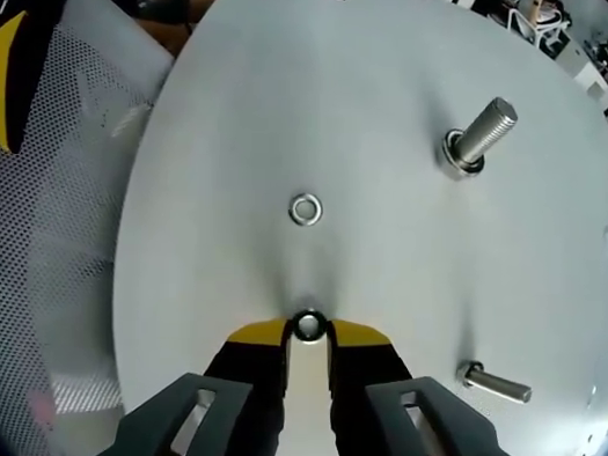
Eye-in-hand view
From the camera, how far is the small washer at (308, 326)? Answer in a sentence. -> From the lens, the small washer at (308, 326) is about 4.8 inches away.
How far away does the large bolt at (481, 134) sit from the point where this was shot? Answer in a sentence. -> From the lens, the large bolt at (481, 134) is about 4.2 inches away.
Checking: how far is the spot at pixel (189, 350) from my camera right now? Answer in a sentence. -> The depth of the spot at pixel (189, 350) is 4.7 inches.
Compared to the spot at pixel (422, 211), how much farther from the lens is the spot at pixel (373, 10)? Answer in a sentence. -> The spot at pixel (373, 10) sits deeper in the scene than the spot at pixel (422, 211), by 2.5 inches.
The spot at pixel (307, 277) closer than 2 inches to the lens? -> nope
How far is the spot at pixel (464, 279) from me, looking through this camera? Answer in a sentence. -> In this image, the depth of the spot at pixel (464, 279) is roughly 5.1 inches.
